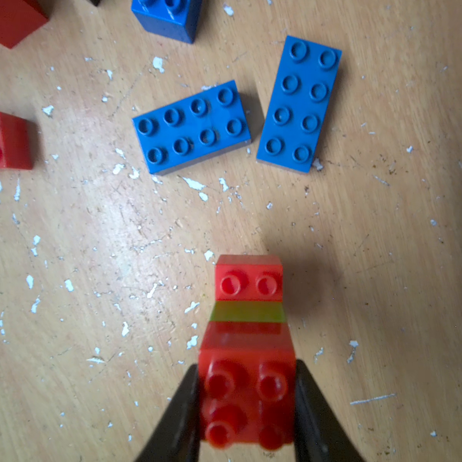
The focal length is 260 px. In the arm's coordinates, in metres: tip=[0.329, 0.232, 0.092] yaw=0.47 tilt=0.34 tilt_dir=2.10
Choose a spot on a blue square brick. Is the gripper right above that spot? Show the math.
Blue square brick: pixel (309, 61)
Going straight down, the gripper lands at: (239, 377)
Error right in the picture ≈ 0.035 m
Error up in the picture ≈ 0.129 m
Picture right, in the arm's axes = (cos(yaw), sin(yaw)) = (cos(0.47), sin(0.47)) = (0.892, 0.453)
Picture up, in the arm's axes = (-sin(yaw), cos(yaw)) = (-0.453, 0.892)
Move = error right × picture right + error up × picture up = 0.035 × (0.892, 0.453) + 0.129 × (-0.453, 0.892) = (-0.027, 0.131) m
New position = tip + move = (0.329, 0.232) + (-0.027, 0.131) = (0.302, 0.363) m
Distance to move = √((-0.027)² + 0.131²) = 0.134 m
Lined up (within 0.02 m)? 0.134 ≥ 0.02, so no
